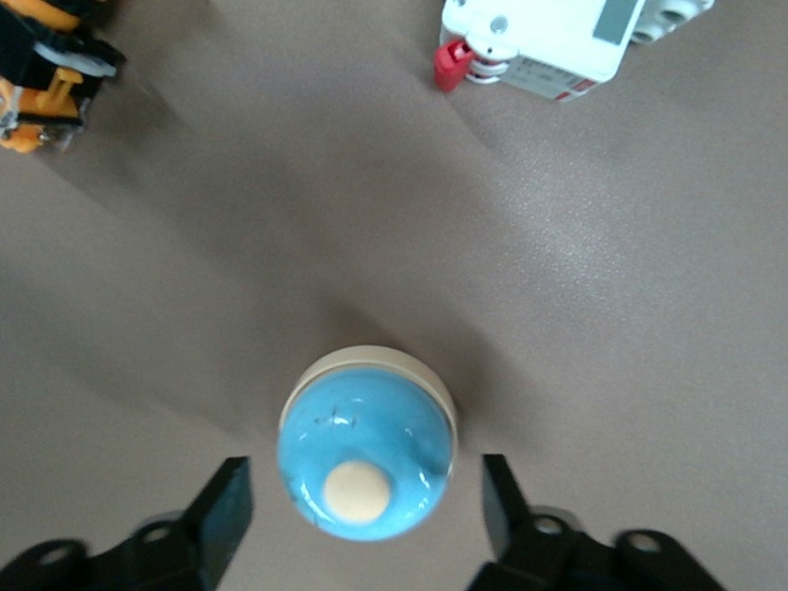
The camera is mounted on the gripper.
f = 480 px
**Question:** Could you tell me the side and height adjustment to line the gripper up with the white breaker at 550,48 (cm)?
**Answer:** 5 cm right and 12 cm up.

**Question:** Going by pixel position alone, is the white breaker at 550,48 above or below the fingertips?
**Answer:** Above.

